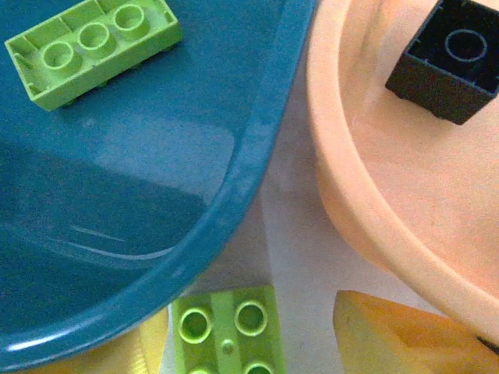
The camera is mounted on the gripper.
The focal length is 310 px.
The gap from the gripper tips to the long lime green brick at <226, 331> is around 0.020 metres.
